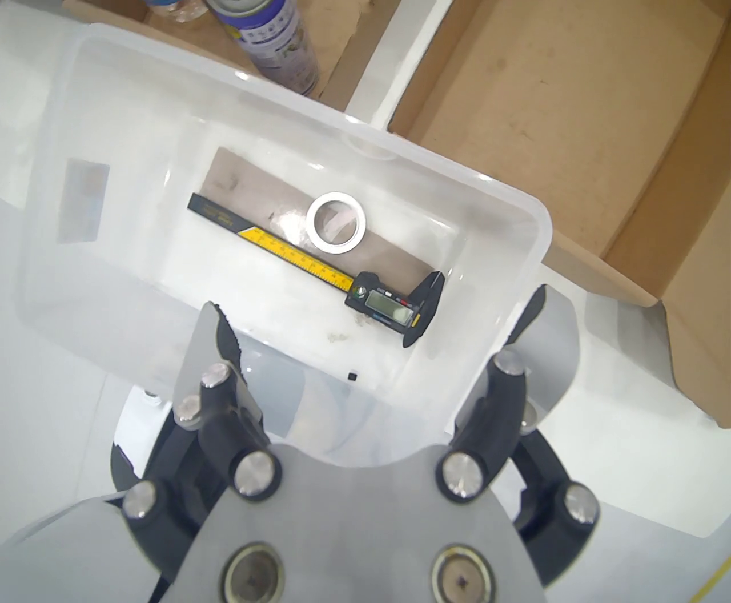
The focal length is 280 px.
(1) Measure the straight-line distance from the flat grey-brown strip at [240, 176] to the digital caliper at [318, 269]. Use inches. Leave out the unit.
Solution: 4.2
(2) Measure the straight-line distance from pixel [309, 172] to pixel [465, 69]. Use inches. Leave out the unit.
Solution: 5.9
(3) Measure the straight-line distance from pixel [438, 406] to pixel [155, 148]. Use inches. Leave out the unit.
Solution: 12.5
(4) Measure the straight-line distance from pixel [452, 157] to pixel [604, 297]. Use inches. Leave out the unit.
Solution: 7.4
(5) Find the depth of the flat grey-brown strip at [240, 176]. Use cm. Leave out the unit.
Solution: 23.4
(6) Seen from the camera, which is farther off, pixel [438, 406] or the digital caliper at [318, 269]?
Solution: digital caliper at [318, 269]
